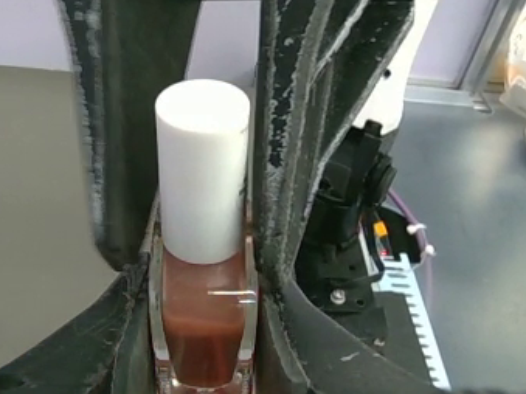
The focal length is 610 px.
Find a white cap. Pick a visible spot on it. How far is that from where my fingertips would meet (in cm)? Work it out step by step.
Where the fingertips would meet: at (205, 268), depth ≈ 14.9 cm
White cap: at (202, 115), depth ≈ 9.6 cm
Ahead = object depth - fingertip depth = 9.6 - 14.9 = -5.3 cm
Right of the fingertips ≈ -0.1 cm
Down from the fingertips ≈ -3.1 cm
Straight-line distance = √(ahead² + right² + down²) = √((-5.3)² + (-0.1)² + (-3.1)²) = 6.1 cm
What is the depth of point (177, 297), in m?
0.109
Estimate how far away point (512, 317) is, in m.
0.547
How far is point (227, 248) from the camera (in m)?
0.110
